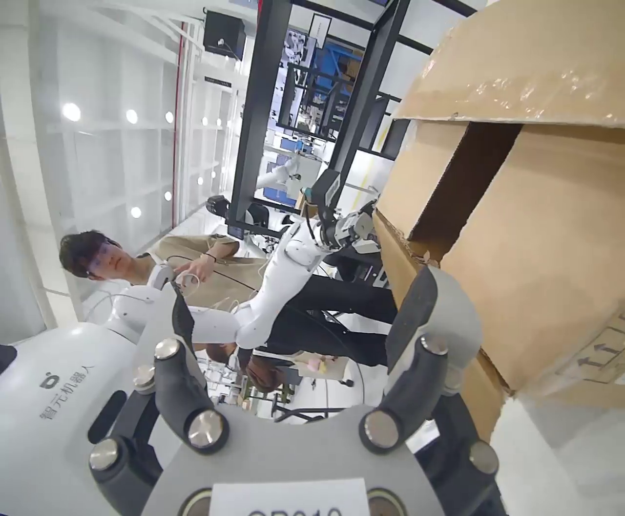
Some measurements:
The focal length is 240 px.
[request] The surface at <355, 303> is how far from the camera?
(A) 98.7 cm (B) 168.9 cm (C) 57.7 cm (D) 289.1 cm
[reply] A
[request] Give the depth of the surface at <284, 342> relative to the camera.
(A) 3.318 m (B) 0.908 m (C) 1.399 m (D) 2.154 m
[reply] B
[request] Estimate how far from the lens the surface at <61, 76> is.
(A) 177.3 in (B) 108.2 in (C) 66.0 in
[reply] B
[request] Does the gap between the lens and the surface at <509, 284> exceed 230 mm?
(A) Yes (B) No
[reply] B
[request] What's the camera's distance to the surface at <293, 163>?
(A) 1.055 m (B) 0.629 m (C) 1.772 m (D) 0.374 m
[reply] C
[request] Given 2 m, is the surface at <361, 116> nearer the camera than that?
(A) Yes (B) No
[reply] A
